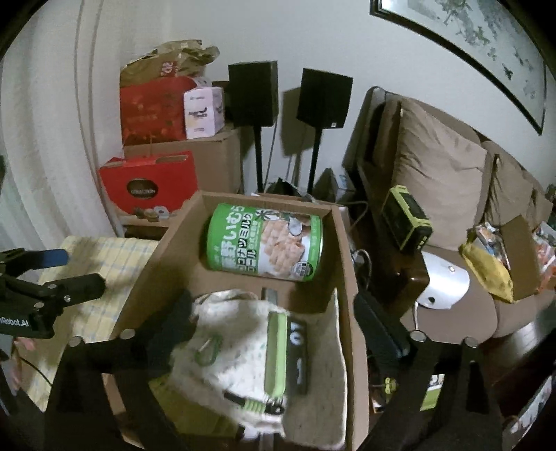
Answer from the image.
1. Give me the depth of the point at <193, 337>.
about 208 mm
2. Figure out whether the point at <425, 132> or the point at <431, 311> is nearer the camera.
the point at <431, 311>
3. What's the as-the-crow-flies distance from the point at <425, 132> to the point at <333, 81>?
about 374 mm
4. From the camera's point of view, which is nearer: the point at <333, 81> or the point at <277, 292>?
the point at <277, 292>
